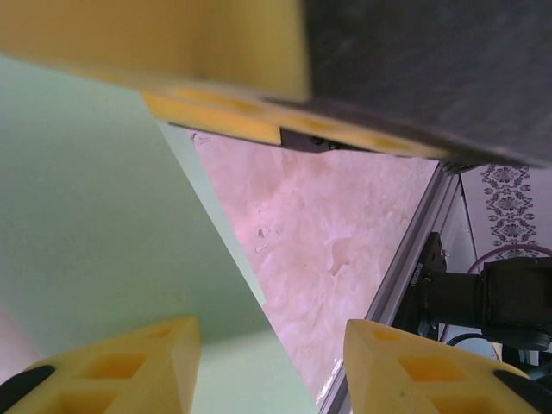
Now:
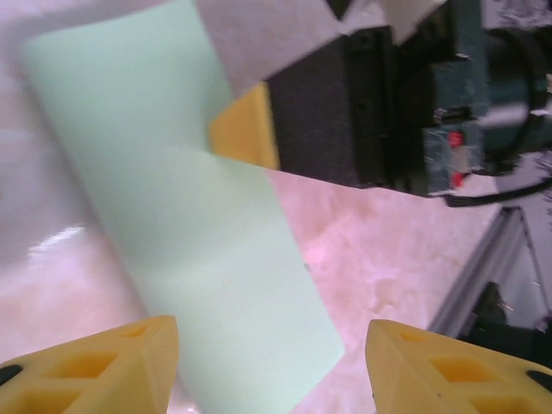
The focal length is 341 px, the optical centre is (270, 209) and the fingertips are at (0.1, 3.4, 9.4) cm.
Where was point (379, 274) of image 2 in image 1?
[336, 234]
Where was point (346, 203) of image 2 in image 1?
[299, 159]
